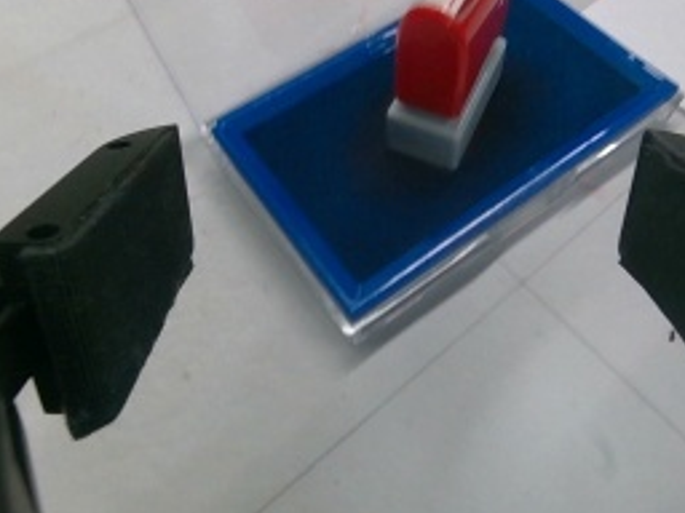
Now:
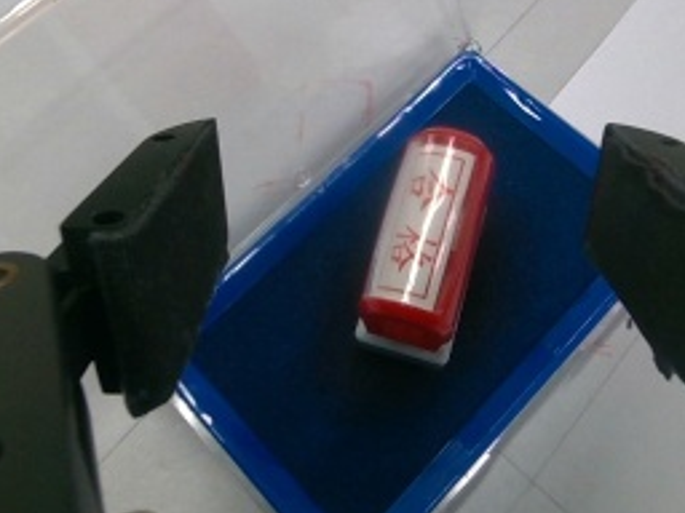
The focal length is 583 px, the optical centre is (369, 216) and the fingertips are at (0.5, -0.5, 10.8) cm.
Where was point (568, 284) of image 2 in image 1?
[569, 124]
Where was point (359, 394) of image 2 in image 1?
[380, 179]
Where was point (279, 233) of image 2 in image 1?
[331, 66]
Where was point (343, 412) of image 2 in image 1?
[364, 190]
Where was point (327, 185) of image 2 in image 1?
[376, 37]
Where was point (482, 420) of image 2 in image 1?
[479, 210]
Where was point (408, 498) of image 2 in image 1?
[410, 255]
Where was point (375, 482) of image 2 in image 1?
[383, 241]
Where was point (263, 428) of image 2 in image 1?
[297, 194]
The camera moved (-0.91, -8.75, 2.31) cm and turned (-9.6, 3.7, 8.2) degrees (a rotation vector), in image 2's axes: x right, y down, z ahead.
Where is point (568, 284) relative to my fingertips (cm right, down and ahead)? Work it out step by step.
Match in image 1: (569, 124)
Lens distortion: small
Corrected for the turn = (569, 124) rotated by (9.6, -3.7, -8.2) degrees = (513, -3)
Shift in y = -3 - 284 = -287 px
Pixels from centre = -3 - 216 = -219 px
Depth = (focal length · move down - pixels from centre · move ahead) / shift = (583 · (-8.75) - (-219) · 2.31) / (-287) = (-5101.25 - (-505.89)) / (-287) = -4595.36 / (-287) = 16.0 cm
Right of the camera = (x - centre x) · depth / focal length = (568 - 369) · 16.0 / 583 = 5.5 cm
Down from the camera = (y - centre y) · depth / focal length = (284 - 216) · 16.0 / 583 = 1.9 cm
From the fingertips = (right, down, depth) - fingertips = (5.5, 1.9, 16.0) - (0.5, -0.5, 10.8) = (5.0, 2.4, 5.2) cm
Would the fingertips close on that exact spot? no
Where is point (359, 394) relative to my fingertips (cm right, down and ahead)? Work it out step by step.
Match in image 1: (380, 179)
Lens distortion: small
Corrected for the turn = (380, 179) rotated by (9.6, -3.7, -8.2) degrees = (330, 81)
Shift in y = 81 - 394 = -313 px
Pixels from centre = 81 - 216 = -135 px
Depth = (focal length · move down - pixels from centre · move ahead) / shift = (583 · (-8.75) - (-135) · 2.31) / (-313) = (-5101.25 - (-311.85)) / (-313) = -4789.4 / (-313) = 15.3 cm
Right of the camera = (x - centre x) · depth / focal length = (359 - 369) · 15.3 / 583 = -0.3 cm
Down from the camera = (y - centre y) · depth / focal length = (394 - 216) · 15.3 / 583 = 4.7 cm
From the fingertips = (right, down, depth) - fingertips = (-0.3, 4.7, 15.3) - (0.5, -0.5, 10.8) = (-0.8, 5.2, 4.5) cm
Would the fingertips close on that exact spot? no
